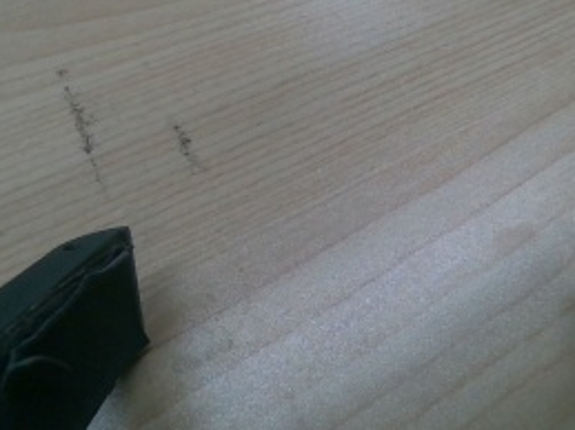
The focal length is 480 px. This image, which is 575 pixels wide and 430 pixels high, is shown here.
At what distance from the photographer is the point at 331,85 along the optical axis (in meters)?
0.12

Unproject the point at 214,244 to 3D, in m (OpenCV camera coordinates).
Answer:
(-0.015, 0.006, 0.104)

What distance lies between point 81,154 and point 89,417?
0.216ft

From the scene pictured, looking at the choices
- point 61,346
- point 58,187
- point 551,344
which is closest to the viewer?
point 61,346

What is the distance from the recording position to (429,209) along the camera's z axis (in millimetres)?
105

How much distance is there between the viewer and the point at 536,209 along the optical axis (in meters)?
0.10

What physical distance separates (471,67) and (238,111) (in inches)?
2.41

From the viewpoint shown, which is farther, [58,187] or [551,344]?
[58,187]

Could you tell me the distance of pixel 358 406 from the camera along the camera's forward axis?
0.289 ft

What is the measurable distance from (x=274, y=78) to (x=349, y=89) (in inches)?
0.77

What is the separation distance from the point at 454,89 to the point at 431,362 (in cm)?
6.8

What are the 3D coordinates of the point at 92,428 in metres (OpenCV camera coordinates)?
(-0.035, 0.039, 0.090)

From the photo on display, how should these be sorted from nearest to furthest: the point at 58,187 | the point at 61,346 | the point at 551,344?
the point at 61,346
the point at 551,344
the point at 58,187

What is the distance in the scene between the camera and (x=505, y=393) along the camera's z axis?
3.42 inches

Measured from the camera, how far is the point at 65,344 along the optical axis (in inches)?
2.60

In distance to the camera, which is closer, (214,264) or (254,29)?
(214,264)

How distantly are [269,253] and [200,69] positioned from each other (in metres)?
0.06

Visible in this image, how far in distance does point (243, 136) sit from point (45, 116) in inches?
1.96

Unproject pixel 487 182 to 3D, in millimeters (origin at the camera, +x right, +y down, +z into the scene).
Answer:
(46, -7, 107)

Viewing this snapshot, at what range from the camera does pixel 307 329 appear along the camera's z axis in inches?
3.74

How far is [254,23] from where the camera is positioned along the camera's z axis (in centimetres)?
13.3

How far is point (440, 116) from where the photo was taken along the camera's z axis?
11.6 cm

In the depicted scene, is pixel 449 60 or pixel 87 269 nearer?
pixel 87 269
